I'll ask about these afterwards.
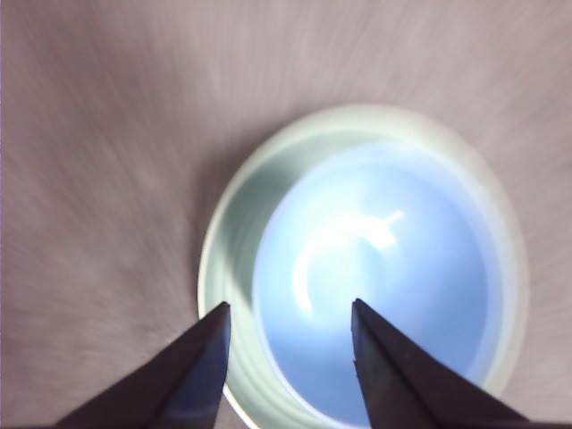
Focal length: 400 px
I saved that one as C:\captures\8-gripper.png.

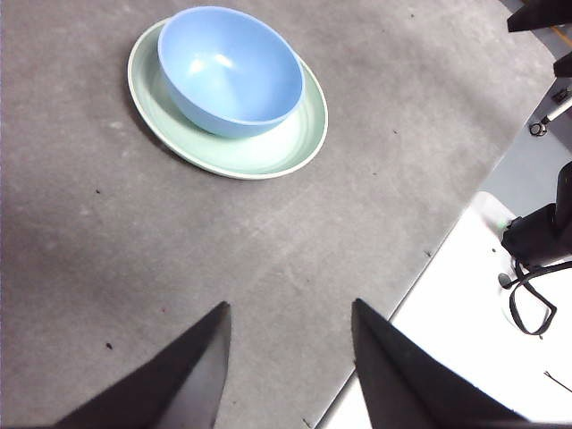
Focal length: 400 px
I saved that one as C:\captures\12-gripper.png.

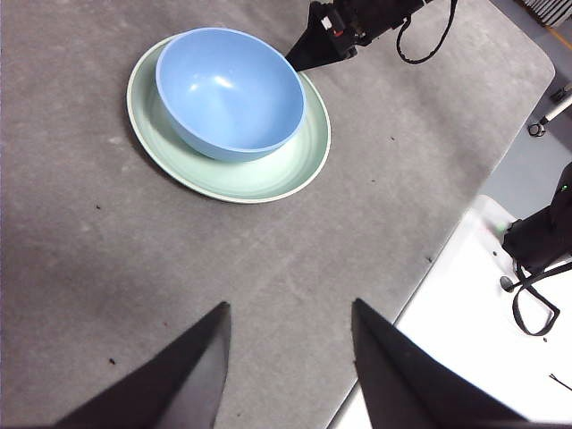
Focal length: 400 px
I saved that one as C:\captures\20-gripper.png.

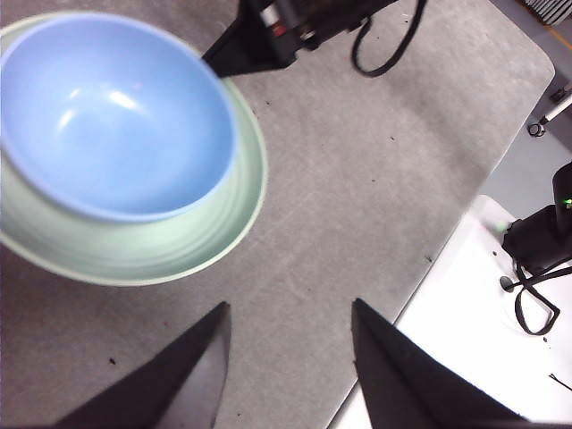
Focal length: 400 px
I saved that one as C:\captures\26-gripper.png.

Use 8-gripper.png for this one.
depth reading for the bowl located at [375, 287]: 272 millimetres
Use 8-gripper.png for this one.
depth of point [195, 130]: 261 millimetres
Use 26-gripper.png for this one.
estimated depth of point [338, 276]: 390 millimetres
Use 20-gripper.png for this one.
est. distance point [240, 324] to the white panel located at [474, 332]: 248 millimetres
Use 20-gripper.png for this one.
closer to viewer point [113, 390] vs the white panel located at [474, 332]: Point [113, 390]
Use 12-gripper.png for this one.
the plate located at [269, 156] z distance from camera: 410 millimetres
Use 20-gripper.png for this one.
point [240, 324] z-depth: 335 millimetres
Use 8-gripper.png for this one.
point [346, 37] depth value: 302 millimetres
